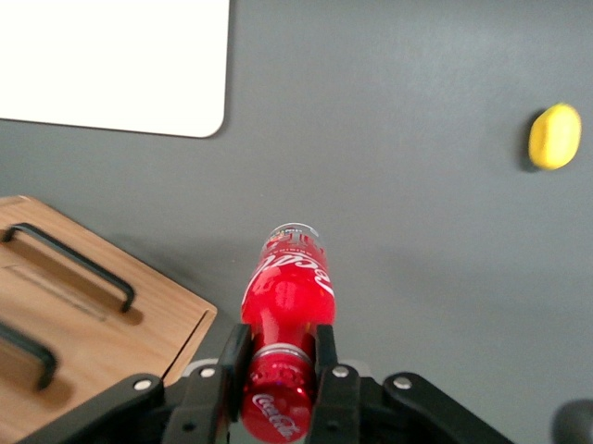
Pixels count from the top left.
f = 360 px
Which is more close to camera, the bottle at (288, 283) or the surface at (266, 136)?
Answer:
The bottle at (288, 283)
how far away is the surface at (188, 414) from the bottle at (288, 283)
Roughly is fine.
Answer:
3 inches
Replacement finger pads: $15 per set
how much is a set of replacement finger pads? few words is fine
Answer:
$15 per set
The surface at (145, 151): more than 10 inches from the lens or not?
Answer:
Yes
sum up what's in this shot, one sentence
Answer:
A black gripper is around a red Coca-Cola bottle on a grey surface, with a wooden piece with two handles at left, a white flat item at top left and a small yellow object at right.
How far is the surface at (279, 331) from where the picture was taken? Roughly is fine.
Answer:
6 inches
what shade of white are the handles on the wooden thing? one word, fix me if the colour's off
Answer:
Black
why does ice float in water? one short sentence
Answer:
Ice is less dense than liquid water.
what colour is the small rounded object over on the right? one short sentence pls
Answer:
It's yellow.
